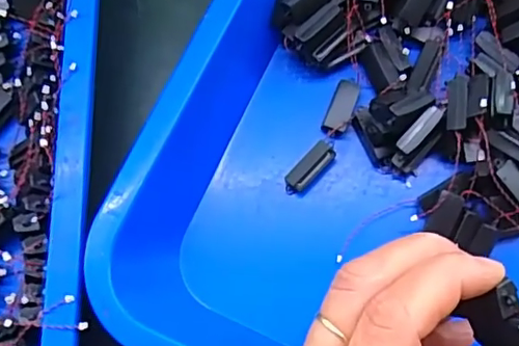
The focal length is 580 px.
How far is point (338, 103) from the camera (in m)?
0.299
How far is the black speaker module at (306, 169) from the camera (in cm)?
29.5
